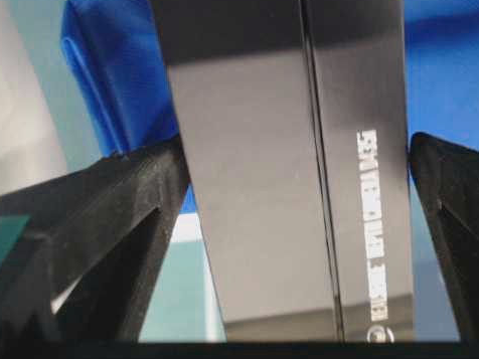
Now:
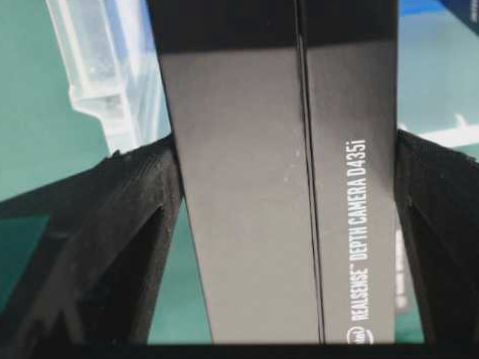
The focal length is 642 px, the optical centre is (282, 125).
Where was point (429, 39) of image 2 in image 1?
out of view
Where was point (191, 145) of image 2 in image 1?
moved
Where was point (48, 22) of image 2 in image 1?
out of view
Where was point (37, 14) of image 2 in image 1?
out of view
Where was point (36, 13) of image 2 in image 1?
out of view
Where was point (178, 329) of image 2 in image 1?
out of view
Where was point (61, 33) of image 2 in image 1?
out of view
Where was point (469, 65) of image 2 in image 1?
out of view
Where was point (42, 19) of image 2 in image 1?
out of view
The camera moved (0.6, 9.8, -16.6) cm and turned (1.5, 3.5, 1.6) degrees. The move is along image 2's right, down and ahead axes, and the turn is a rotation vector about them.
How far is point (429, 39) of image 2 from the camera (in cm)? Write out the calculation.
In image 1: out of view, so can't triangulate
Depth by eye ≈ 42.8 cm
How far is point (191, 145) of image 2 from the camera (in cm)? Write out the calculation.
In image 1: it moved, so can't triangulate
Depth by eye ≈ 14.4 cm
